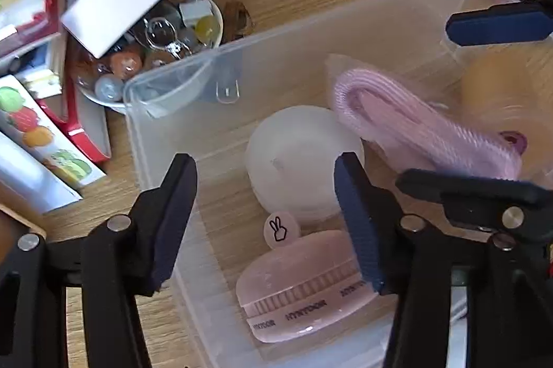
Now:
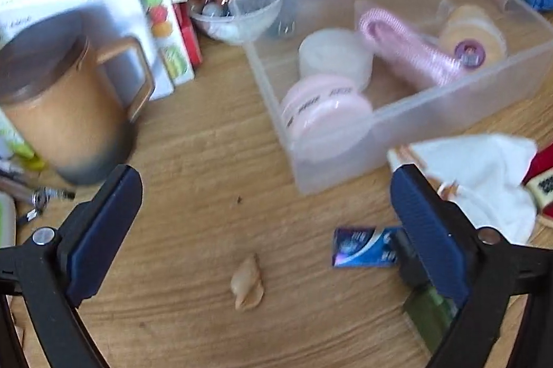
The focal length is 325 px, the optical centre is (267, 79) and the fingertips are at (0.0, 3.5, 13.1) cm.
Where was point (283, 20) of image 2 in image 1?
[221, 80]
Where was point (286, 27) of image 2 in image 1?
[226, 88]
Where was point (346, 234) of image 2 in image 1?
out of view
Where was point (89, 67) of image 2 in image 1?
out of view
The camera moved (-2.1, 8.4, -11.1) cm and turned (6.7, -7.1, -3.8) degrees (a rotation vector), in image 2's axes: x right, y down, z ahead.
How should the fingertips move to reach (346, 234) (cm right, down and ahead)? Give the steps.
In image 1: out of view, so can't triangulate
Depth by eye ≈ 18.2 cm
Right of the camera ≈ 5.0 cm
Down from the camera ≈ 9.8 cm
Offset = (right, down, depth) − fingertips = (5.0, 9.8, 18.2) − (0.0, 3.5, 13.1) = (5.0, 6.3, 5.1) cm
Between the fingers? no
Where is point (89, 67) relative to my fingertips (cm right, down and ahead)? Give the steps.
In image 1: out of view, so can't triangulate
Depth by eye ≈ 19.5 cm
Right of the camera ≈ -11.9 cm
Down from the camera ≈ -0.8 cm
Offset = (right, down, depth) − fingertips = (-11.9, -0.8, 19.5) − (0.0, 3.5, 13.1) = (-11.9, -4.3, 6.4) cm
Between the fingers? no
